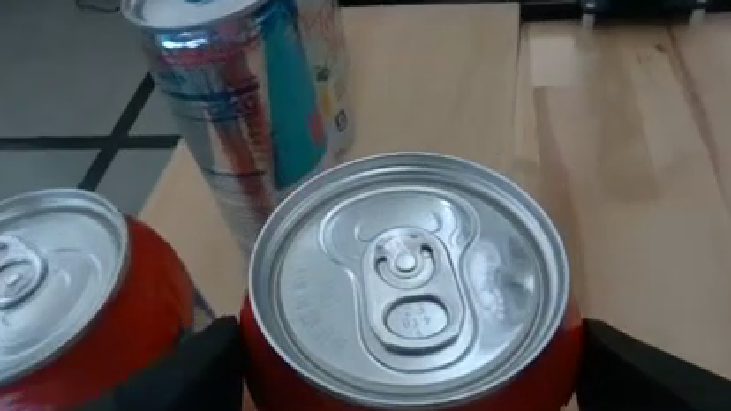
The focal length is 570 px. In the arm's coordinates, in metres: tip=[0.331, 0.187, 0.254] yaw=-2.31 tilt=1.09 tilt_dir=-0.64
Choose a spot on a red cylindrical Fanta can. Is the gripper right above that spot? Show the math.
Red cylindrical Fanta can: pixel (410, 344)
Spot straight below the gripper: (423, 352)
Gap right in the image ≈ 0.000 m
Gap up in the image ≈ -0.012 m
Image right, in the arm's axes = (cos(yaw), sin(yaw)) = (cos(-2.31), sin(-2.31)) = (-0.674, -0.739)
Image up, in the arm's axes = (-sin(yaw), cos(yaw)) = (0.739, -0.674)
Move = gap right · image right + gap up · image up = 0.000 · (-0.674, -0.739) + (-0.012) · (0.739, -0.674) = (-0.009, 0.008) m
Goal = tip + move = (0.331, 0.187) + (-0.009, 0.008) = (0.322, 0.195) m
Length of the move = √((-0.009)² + 0.008²) = 0.012 m
Lined up (within 0.02 m)? 0.012 < 0.02, so yes
